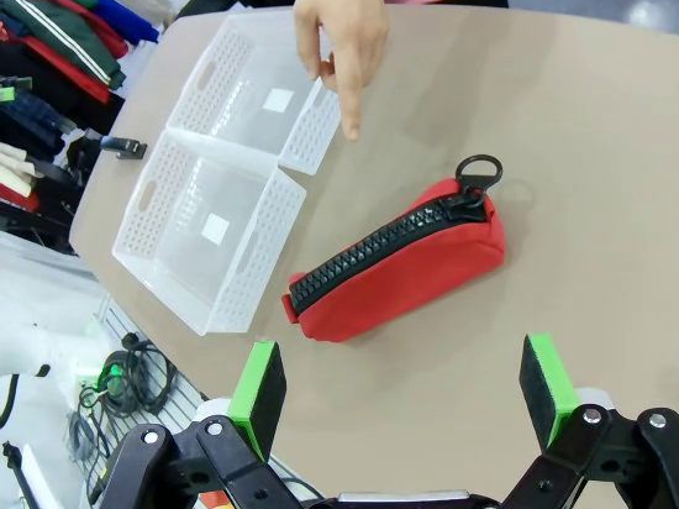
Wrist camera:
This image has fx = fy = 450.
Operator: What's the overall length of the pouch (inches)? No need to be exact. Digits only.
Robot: 8
